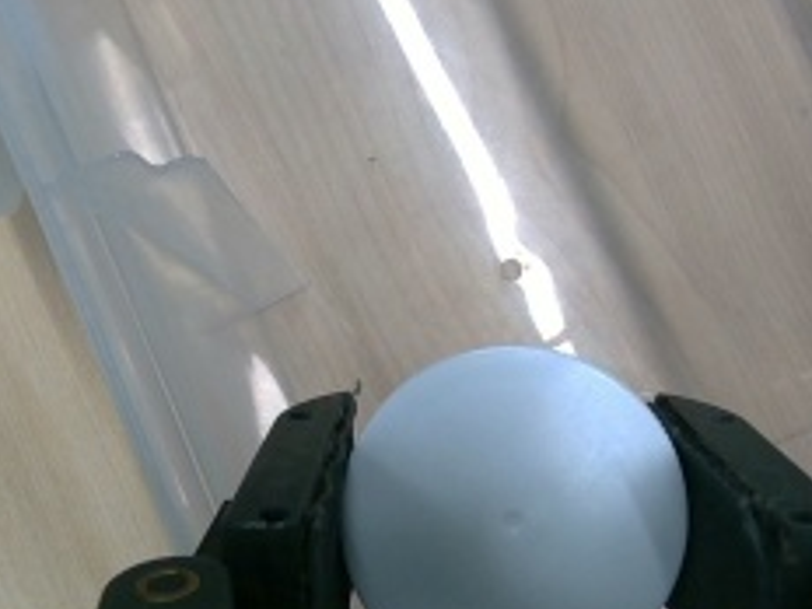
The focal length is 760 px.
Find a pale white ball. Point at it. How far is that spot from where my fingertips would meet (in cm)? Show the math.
Where the fingertips would meet: pixel (495, 464), depth ≈ 11.2 cm
Pale white ball: pixel (516, 481), depth ≈ 8.3 cm
Forward = object depth − fingertip depth = 8.3 − 11.2 = -2.9 cm
Right of the fingertips ≈ 0.0 cm
Down from the fingertips ≈ 0.0 cm
Distance = √(forward² + right² + down²) = √((-2.9)² + 0.0² + 0.0²) = 2.9 cm
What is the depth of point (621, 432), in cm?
8.6
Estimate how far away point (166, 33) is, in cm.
21.0
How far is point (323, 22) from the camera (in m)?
0.210
